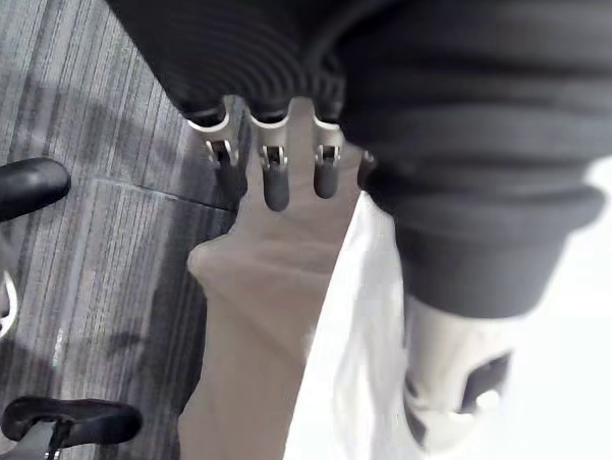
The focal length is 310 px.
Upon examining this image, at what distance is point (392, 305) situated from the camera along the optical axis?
145mm

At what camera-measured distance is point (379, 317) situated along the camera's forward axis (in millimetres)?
144

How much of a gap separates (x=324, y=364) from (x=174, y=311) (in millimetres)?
579

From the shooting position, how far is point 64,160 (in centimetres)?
56.5

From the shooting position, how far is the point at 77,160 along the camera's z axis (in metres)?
0.57

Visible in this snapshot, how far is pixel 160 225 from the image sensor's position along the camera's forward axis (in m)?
0.62

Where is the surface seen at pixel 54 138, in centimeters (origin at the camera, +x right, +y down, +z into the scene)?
(-44.5, -16.1, 55.8)

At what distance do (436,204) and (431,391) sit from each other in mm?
47

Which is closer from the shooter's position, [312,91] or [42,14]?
[312,91]

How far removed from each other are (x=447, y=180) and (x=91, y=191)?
2.211ft

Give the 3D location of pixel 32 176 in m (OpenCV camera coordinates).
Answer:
(-0.458, -0.088, 0.524)

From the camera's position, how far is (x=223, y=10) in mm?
65

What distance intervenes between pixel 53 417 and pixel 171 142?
0.52 meters

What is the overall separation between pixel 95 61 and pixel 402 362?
712mm

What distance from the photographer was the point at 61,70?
22.00 inches

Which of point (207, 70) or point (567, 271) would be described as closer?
point (207, 70)

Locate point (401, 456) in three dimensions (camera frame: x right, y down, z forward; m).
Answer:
(0.041, 0.097, 0.127)

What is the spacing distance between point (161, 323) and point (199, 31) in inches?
26.03

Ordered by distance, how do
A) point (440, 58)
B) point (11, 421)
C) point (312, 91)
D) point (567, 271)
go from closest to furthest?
point (440, 58)
point (312, 91)
point (567, 271)
point (11, 421)

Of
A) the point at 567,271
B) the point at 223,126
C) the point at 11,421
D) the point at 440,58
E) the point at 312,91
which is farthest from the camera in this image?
the point at 11,421

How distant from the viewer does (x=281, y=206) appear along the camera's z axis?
0.18m

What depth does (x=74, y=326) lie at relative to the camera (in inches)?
22.67

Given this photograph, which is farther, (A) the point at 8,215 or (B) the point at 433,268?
(A) the point at 8,215
